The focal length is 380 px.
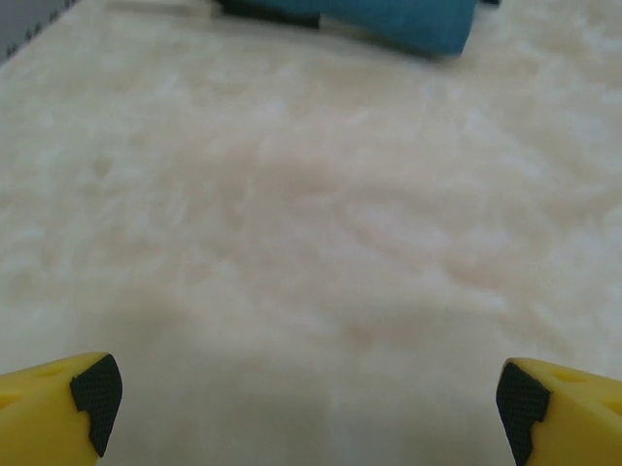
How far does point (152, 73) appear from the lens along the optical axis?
0.235m

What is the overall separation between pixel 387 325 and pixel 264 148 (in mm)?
109

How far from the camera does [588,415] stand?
6.6cm

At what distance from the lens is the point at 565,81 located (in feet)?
0.759

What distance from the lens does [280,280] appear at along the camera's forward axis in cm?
15.3

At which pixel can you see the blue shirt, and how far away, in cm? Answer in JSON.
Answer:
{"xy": [388, 21], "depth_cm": 22.9}

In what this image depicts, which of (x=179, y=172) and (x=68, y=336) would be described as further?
(x=179, y=172)

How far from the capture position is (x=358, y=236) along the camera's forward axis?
0.165 m

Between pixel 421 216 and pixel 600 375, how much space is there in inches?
3.39

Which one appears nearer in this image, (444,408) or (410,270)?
(444,408)

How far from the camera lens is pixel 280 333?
0.140 m

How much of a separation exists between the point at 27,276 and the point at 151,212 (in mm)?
54

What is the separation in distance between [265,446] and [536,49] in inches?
11.23

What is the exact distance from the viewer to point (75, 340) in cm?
13.8

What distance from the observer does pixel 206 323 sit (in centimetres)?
14.2

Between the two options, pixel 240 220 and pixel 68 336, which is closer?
pixel 68 336

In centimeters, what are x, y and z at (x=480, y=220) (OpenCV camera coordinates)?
(7.8, -0.7, 17.0)

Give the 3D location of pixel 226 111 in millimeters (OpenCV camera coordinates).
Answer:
(-44, -70, 214)
